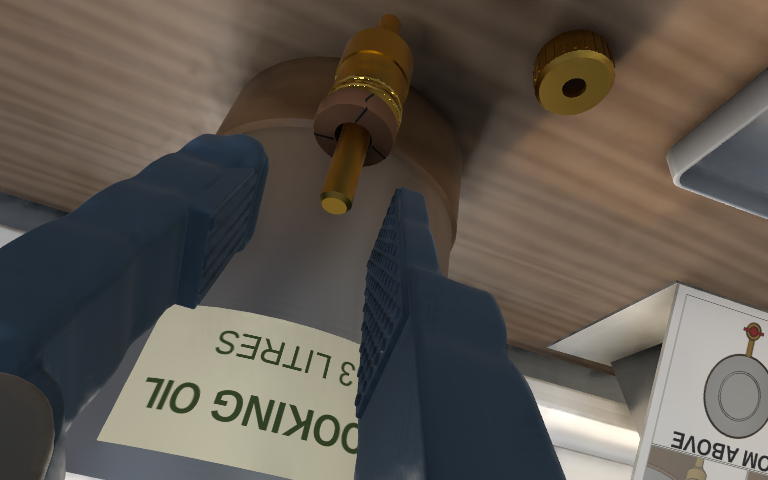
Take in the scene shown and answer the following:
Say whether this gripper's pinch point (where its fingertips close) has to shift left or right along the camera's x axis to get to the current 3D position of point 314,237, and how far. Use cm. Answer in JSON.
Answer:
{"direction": "left", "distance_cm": 2.8}

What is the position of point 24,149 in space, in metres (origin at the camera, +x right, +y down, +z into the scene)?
(-0.321, -0.081, 0.376)

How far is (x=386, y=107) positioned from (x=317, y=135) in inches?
1.01

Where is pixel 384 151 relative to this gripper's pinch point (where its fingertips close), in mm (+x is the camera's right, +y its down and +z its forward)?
(2, -25, 0)

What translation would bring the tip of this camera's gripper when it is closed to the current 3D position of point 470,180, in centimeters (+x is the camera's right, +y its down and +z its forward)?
(6.6, -4.0, 17.0)

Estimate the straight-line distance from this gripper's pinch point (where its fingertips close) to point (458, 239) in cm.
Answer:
24.2

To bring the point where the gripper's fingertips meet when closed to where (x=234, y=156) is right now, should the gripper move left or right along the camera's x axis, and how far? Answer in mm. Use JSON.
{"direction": "left", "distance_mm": 38}

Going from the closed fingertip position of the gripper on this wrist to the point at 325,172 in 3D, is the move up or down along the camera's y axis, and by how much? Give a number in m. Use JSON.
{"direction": "up", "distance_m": 0.028}

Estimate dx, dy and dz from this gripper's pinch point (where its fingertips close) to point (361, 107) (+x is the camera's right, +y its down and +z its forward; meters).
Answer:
(-0.005, -0.036, -0.014)

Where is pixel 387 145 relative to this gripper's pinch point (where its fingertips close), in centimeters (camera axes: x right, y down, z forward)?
(0.3, -2.7, -0.3)

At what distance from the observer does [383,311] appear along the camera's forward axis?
97 millimetres

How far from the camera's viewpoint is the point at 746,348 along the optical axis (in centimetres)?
37.6

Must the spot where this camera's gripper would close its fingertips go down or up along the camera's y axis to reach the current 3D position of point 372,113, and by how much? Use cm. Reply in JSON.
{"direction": "up", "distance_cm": 3.5}

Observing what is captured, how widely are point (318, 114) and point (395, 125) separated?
2.5 cm

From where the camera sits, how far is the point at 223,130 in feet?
0.79

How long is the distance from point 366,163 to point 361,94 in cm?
2.6

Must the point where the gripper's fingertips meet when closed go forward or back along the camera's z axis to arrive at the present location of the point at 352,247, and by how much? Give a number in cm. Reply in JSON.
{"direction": "forward", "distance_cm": 4.2}

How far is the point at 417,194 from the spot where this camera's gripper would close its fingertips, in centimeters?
1.8

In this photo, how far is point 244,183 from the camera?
0.11m

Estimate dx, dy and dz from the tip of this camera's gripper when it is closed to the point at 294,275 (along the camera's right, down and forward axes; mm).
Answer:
(-35, 19, 26)
